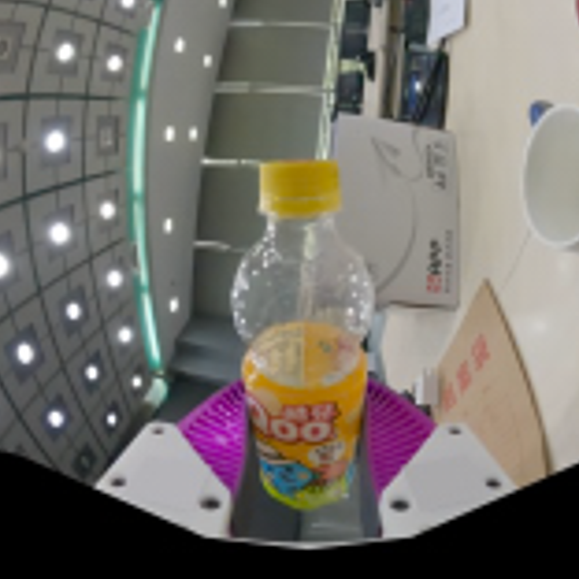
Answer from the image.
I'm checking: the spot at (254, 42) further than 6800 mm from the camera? no
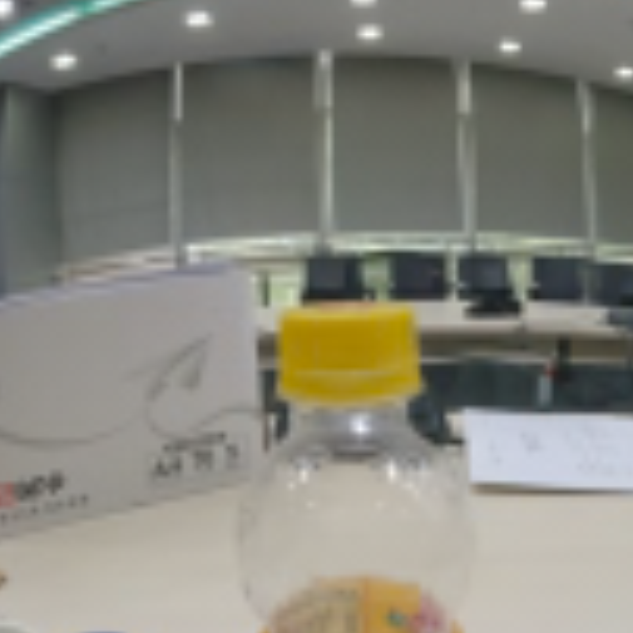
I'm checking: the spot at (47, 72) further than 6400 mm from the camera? no
